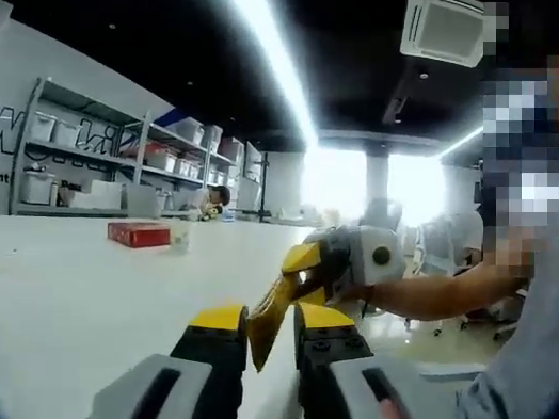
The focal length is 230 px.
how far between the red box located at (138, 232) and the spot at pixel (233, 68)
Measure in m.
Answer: Roughly 2.79 meters.
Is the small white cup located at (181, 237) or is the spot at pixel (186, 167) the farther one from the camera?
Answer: The spot at pixel (186, 167).
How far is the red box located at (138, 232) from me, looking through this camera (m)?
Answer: Roughly 0.51 meters.
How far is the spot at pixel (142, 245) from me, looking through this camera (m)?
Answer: Roughly 0.52 meters.
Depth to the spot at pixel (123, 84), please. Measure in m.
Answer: Roughly 2.11 meters.
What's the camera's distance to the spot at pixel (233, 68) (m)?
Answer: Roughly 2.53 meters.
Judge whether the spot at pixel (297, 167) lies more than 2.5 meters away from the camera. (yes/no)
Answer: Yes.
